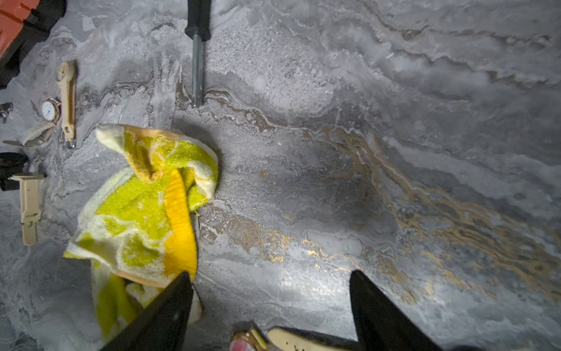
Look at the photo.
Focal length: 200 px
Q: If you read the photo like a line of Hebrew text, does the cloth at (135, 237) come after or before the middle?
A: after
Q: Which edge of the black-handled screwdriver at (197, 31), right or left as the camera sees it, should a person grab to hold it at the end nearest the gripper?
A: right
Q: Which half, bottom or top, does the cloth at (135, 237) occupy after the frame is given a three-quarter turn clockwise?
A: bottom
